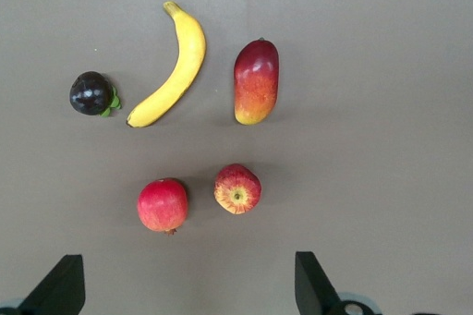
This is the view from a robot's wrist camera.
Which half of the picture (right or left) would you mask so that the red fruit seen at column 163, row 198 disappears?
=> left
In a horizontally flipped copy of this photo, which side would the apple seen at column 236, row 187 be on compared with the red fruit seen at column 163, row 198, left or right?
=> left
A curtain is raised over the photo from its bottom edge. Which of the red fruit seen at column 163, row 198 or the banana seen at column 161, row 101 gets covered first?
=> the red fruit
Would moving the apple seen at column 236, row 187 a bit to the left, as the camera sees it, bring it sideways closer to the banana seen at column 161, row 101?
=> yes
Could the gripper sweep through the whole right half of the photo and hit the banana seen at column 161, row 101?
=> no
